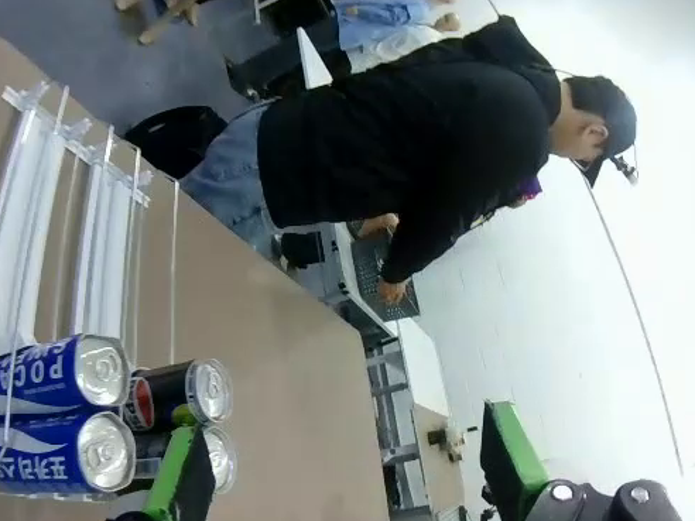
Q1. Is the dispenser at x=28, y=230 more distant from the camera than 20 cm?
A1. yes

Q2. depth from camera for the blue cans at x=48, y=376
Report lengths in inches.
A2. 11.0 in

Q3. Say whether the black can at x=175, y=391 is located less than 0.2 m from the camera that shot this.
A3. no

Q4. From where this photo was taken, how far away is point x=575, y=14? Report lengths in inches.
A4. 184.8 in

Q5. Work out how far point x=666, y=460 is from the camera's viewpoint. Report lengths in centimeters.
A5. 373.6 cm

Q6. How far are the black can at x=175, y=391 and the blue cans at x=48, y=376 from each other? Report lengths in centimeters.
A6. 12.2 cm

